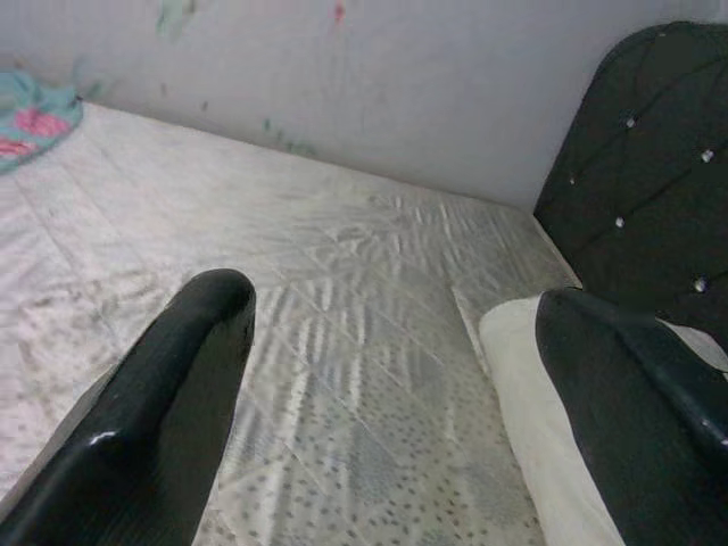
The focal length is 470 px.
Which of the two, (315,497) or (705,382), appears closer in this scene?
(705,382)

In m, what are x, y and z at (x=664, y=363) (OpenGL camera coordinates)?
(0.043, -0.013, -0.068)

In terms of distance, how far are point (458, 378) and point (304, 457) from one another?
10.77 inches

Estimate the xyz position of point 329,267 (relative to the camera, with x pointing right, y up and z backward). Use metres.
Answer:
(-0.074, 0.009, -0.844)

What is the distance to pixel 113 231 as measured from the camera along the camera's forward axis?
776 millimetres

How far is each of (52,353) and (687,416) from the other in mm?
638

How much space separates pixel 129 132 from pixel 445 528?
1147 mm

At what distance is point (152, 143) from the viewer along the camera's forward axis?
3.709 feet

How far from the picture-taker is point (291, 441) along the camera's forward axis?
20.33 inches

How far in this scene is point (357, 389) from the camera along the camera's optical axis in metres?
0.61

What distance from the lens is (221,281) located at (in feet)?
0.30

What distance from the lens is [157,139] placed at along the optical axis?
116.7cm

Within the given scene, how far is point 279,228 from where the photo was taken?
3.037 ft

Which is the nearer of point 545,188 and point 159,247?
point 159,247

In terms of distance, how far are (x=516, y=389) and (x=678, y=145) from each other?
57.9cm

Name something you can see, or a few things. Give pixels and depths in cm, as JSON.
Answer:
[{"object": "pillow", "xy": [535, 387], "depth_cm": 57.2}]

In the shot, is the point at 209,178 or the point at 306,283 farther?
the point at 209,178

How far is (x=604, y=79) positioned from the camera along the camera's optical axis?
1120mm
